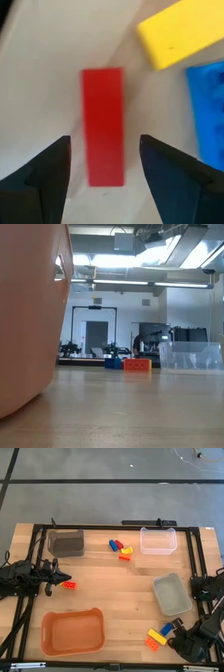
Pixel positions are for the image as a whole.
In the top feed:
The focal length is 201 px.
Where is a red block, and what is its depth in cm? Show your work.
Location: (103, 124)
Endpoints: (102, 68), (103, 186)
Apparent span = sqrt((103 - 102)^2 + (186 - 68)^2) = 118 px
Actual span: about 7.1 cm
Distance = focal length * actual span / apparent span = 201 * 7.1 / 118 = 12.1 cm
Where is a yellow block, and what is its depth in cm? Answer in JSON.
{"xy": [206, 28], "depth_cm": 10.0}
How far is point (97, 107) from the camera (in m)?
0.115
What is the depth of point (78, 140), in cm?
13.2
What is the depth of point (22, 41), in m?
0.125
